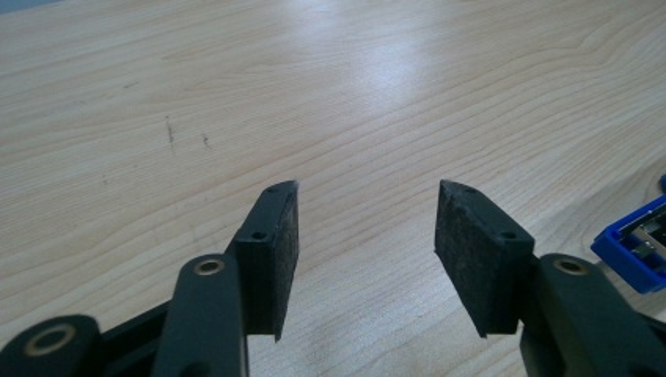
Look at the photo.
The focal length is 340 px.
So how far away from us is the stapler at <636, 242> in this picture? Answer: The stapler at <636, 242> lies at roughly 12.2 cm from the camera.
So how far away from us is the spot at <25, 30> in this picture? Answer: The spot at <25, 30> lies at roughly 32.6 cm from the camera.
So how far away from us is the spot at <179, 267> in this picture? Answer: The spot at <179, 267> lies at roughly 16.7 cm from the camera.
